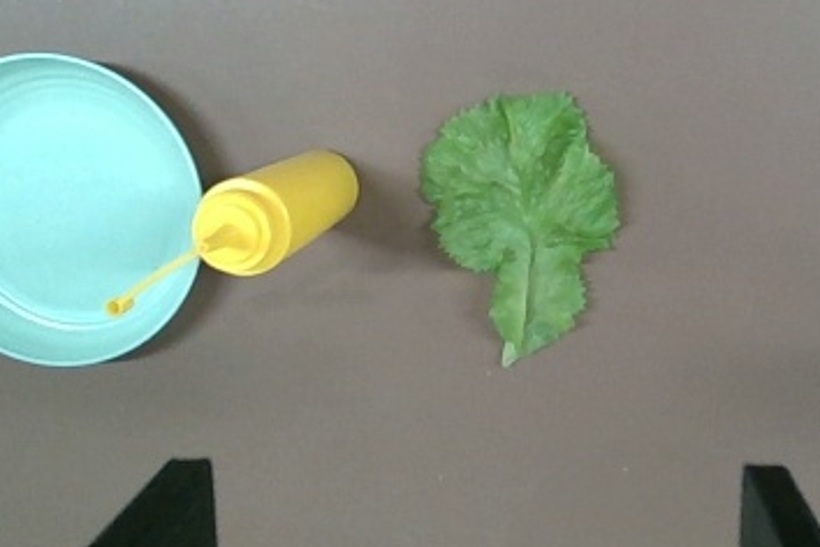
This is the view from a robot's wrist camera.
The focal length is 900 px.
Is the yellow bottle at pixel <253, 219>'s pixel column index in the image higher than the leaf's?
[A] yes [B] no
B
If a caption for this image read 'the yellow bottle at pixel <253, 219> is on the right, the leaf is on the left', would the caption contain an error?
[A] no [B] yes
B
